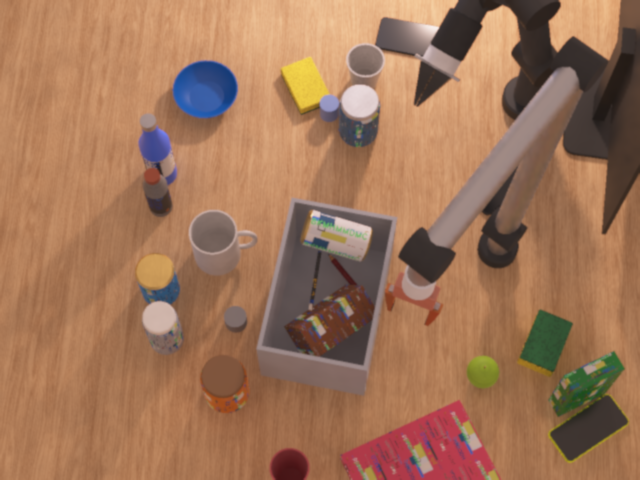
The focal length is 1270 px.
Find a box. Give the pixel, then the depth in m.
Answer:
(331, 320), 2.298 m

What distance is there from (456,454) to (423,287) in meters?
0.481

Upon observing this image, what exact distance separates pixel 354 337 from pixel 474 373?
0.242 m

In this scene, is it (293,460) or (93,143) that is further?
(93,143)

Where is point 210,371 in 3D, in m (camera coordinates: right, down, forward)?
(-0.198, 0.238, 2.294)

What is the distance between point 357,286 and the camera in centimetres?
233.4

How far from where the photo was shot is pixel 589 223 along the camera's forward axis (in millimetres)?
2526

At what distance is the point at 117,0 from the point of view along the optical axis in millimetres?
2721

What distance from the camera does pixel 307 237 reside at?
2313 millimetres

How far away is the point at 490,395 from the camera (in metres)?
2.395

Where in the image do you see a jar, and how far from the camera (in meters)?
(225,383), 2.286 meters

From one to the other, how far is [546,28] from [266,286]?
723 millimetres

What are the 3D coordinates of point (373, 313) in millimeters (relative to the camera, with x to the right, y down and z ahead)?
(98, 135, 2326)

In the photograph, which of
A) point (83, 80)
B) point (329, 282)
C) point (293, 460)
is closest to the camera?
point (293, 460)

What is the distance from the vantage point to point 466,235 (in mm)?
2517

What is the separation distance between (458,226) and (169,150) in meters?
0.760

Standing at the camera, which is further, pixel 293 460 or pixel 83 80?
pixel 83 80

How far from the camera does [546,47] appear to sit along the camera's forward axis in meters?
2.355

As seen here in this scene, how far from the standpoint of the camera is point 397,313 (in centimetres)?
245.6
